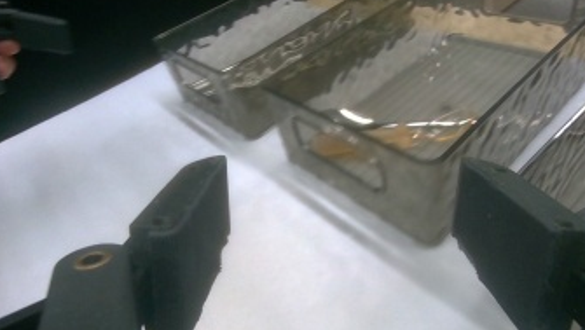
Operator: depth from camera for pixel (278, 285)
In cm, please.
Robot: 25 centimetres
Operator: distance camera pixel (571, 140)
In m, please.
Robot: 0.19 metres
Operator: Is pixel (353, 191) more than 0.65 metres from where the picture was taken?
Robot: no
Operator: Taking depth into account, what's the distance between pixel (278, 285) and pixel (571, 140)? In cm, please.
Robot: 19 centimetres
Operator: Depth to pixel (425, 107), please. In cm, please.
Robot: 34 centimetres
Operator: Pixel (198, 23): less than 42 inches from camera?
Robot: yes
